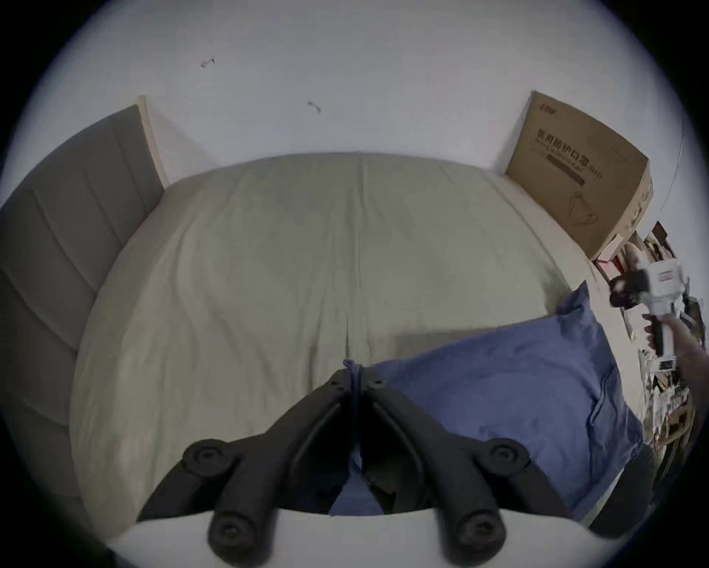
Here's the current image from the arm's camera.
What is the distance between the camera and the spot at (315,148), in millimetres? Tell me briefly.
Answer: The spot at (315,148) is at a depth of 619 mm.
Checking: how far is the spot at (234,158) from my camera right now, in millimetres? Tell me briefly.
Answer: The spot at (234,158) has a depth from the camera of 570 mm.
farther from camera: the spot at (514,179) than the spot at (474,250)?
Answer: Yes.
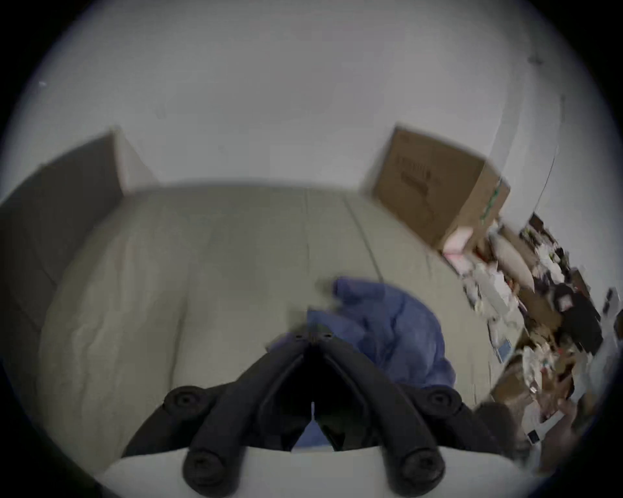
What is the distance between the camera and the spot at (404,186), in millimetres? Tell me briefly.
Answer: The spot at (404,186) is at a depth of 885 mm.
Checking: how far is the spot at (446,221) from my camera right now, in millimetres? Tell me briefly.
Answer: The spot at (446,221) has a depth from the camera of 665 mm.
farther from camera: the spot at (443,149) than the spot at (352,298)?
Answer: Yes.
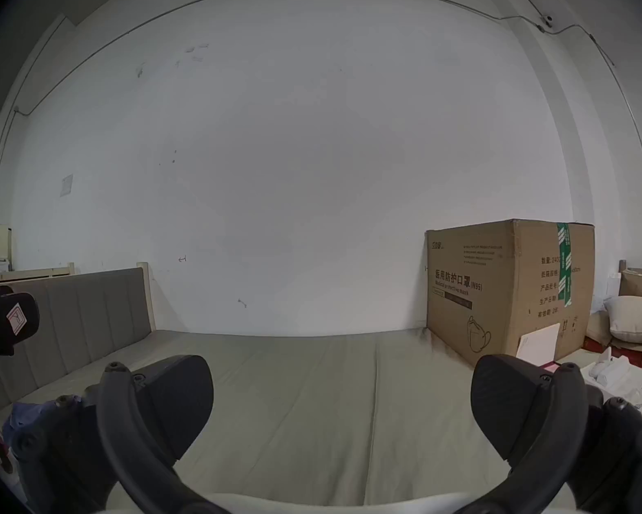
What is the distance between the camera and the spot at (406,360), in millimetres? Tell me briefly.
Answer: The spot at (406,360) is at a depth of 756 mm.
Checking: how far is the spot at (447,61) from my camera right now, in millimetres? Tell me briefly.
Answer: The spot at (447,61) has a depth from the camera of 997 mm.
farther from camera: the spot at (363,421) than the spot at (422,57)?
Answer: No.
